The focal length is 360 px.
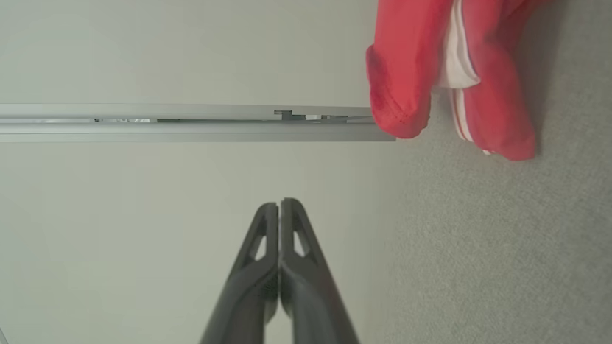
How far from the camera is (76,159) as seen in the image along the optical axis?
0.697 meters

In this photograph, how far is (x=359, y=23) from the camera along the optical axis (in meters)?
0.641

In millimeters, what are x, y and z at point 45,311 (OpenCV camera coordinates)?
(-632, 338, 821)

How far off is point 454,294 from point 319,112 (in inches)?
18.91

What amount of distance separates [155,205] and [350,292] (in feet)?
1.580

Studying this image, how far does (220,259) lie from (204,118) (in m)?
0.324

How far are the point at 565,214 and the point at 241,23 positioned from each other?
579 millimetres

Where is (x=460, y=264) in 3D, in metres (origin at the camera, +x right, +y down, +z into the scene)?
(0.106, 0.064, 0.257)

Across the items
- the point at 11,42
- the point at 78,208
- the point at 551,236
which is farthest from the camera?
the point at 78,208

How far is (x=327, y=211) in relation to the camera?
0.784 meters

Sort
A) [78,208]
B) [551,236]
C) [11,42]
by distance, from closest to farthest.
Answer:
[551,236]
[11,42]
[78,208]

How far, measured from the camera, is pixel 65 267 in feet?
2.572

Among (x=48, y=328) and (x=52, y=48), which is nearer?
(x=52, y=48)

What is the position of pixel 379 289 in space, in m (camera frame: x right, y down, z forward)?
(0.086, 0.139, 0.436)

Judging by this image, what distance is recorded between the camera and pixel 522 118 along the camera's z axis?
0.203 metres

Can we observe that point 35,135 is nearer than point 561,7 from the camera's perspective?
No

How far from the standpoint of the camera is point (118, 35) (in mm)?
621

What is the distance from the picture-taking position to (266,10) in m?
0.624

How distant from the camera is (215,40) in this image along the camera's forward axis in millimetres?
635

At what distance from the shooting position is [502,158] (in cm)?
22.1

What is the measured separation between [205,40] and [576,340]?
0.634 metres

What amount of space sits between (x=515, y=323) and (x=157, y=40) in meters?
0.649
